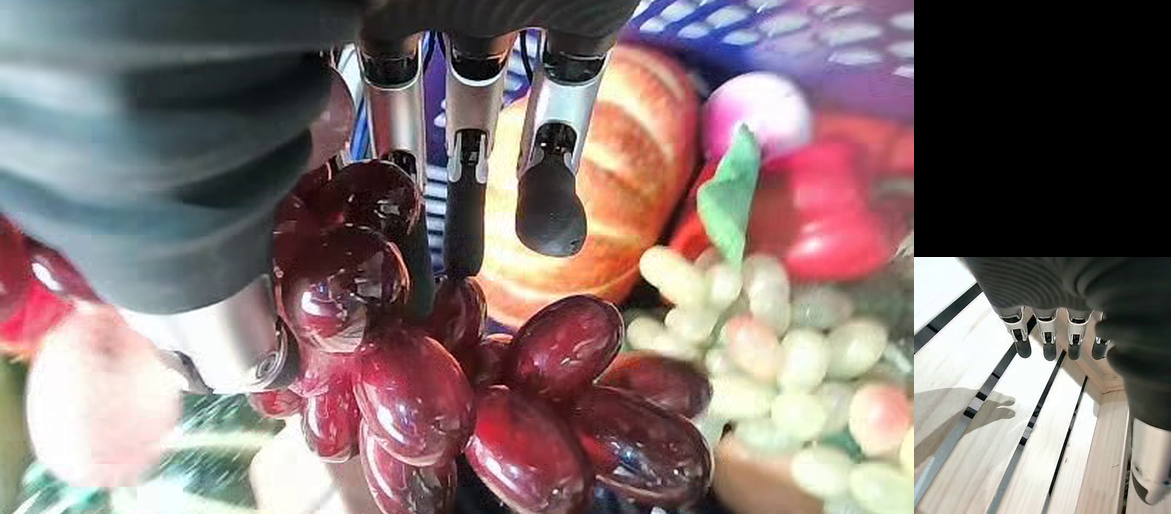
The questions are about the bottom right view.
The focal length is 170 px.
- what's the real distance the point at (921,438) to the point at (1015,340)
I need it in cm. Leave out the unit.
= 10.6
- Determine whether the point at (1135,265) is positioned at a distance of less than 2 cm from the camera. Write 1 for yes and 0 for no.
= 0
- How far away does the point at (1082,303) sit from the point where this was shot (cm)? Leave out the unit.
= 7.0
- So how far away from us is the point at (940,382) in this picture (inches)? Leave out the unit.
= 6.2
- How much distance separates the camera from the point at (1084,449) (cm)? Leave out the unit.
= 26.2
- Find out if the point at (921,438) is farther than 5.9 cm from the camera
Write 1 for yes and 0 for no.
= 1
